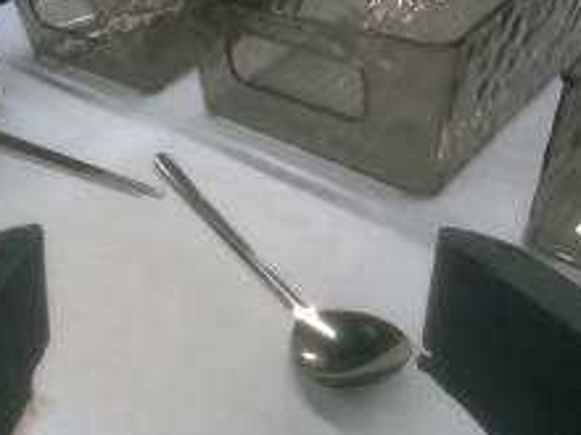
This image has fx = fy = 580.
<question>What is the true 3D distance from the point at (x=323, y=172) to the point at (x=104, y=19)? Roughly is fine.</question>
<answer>Around 7 in, point to point.</answer>
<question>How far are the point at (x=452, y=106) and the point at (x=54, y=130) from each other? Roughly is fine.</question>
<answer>About 9 in, straight-line.</answer>
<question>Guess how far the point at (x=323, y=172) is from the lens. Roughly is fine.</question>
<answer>Depth: 12 in.</answer>
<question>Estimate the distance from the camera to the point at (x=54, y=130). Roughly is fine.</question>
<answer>The depth is 14 in.</answer>
